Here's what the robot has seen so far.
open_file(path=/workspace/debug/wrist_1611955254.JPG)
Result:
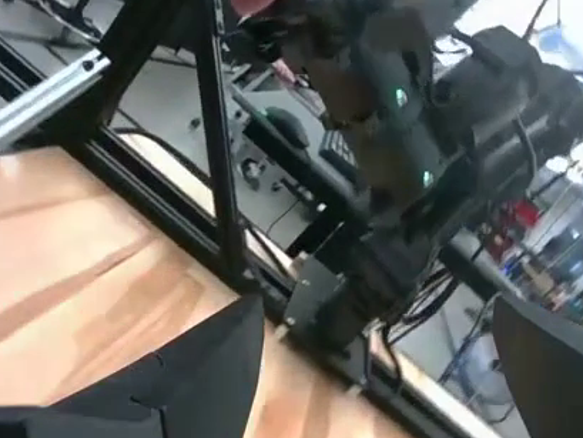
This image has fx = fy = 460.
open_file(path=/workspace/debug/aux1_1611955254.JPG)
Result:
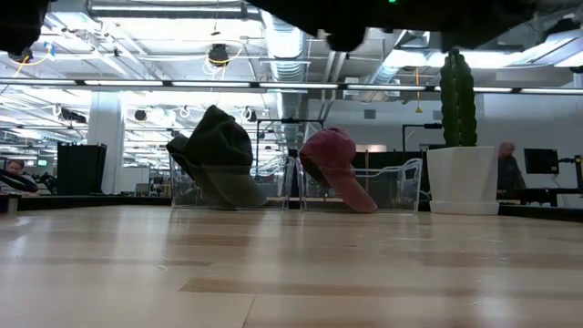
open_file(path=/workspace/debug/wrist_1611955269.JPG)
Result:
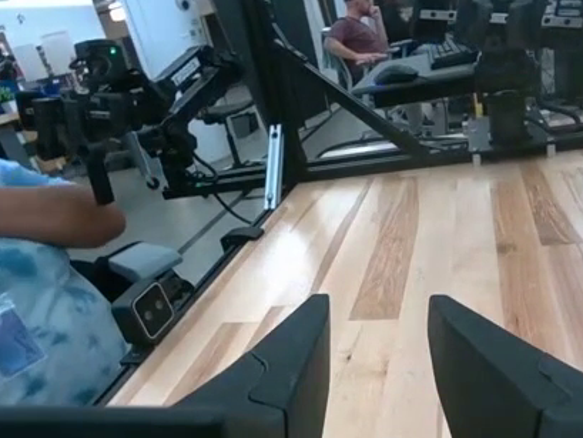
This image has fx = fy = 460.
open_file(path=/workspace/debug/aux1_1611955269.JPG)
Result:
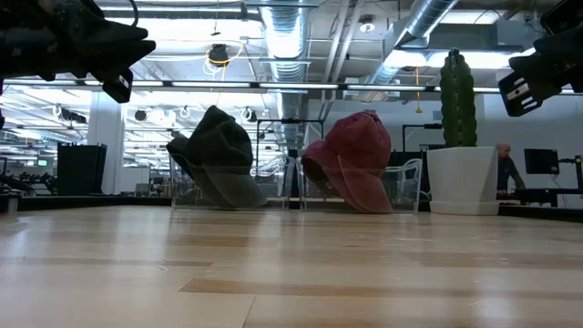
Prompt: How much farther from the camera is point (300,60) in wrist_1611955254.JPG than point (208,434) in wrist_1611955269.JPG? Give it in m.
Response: 0.241 m.

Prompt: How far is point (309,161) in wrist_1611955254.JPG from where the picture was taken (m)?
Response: Approx. 0.994 m.

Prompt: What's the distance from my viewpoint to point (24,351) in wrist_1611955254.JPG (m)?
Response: Approx. 0.300 m.

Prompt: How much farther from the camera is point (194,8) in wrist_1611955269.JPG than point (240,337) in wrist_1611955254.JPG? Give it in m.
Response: 4.053 m.

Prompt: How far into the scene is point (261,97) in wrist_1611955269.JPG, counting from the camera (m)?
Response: Approx. 0.776 m.

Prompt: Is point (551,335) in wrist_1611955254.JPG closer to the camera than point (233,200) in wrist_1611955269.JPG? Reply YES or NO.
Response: YES.

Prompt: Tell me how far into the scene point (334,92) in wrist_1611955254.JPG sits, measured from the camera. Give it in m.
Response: Approx. 0.284 m.

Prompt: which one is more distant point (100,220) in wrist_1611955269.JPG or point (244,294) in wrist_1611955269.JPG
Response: Point (100,220) in wrist_1611955269.JPG.

